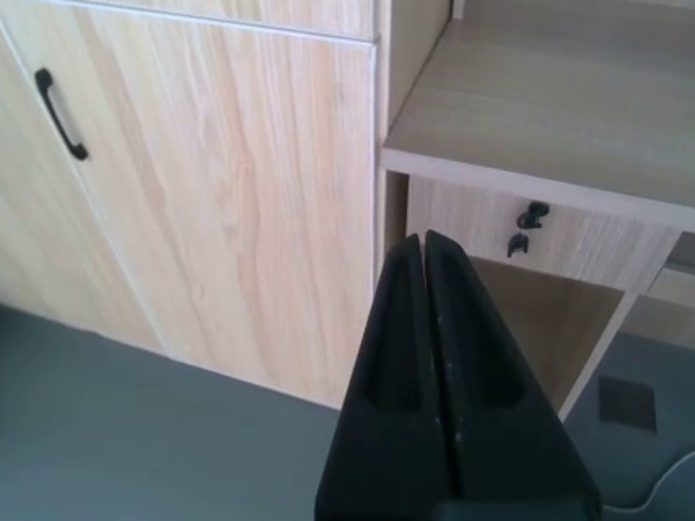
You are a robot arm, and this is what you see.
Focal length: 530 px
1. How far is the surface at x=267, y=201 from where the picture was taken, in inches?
Somewhere near 25.3 in.
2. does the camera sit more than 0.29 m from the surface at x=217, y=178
Yes
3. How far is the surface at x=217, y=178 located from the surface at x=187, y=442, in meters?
I'd say 0.587 m.
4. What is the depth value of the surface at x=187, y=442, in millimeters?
That's 996 mm.
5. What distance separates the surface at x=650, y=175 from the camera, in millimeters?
Looks like 525 mm.
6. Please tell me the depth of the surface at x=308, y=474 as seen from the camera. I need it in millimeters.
Depth: 948 mm.
